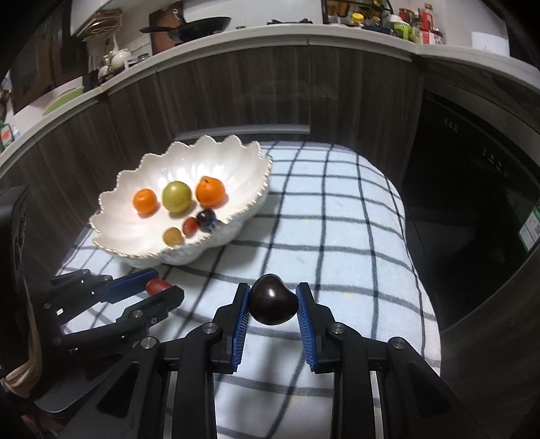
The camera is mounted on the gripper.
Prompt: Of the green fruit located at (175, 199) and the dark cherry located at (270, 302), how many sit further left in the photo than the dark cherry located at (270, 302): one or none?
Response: one

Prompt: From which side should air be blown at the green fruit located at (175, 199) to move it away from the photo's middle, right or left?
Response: right

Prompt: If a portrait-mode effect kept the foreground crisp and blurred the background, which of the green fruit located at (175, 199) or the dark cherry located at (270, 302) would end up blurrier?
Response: the green fruit

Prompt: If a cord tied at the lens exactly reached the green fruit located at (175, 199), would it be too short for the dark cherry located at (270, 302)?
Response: no

